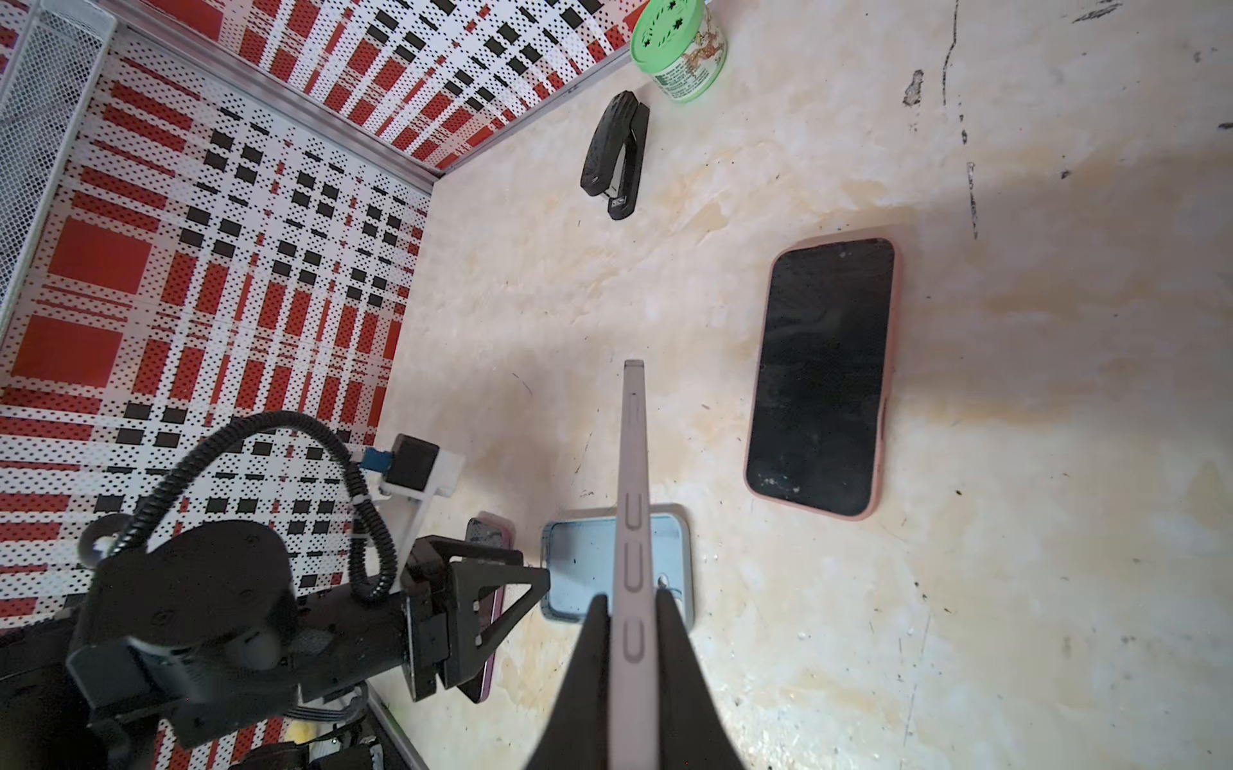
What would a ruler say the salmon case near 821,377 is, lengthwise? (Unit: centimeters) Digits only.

14.7

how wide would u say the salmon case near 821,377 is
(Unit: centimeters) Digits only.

7.2

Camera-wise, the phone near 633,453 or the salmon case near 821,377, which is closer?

phone

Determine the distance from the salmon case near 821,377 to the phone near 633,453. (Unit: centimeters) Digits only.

17.3

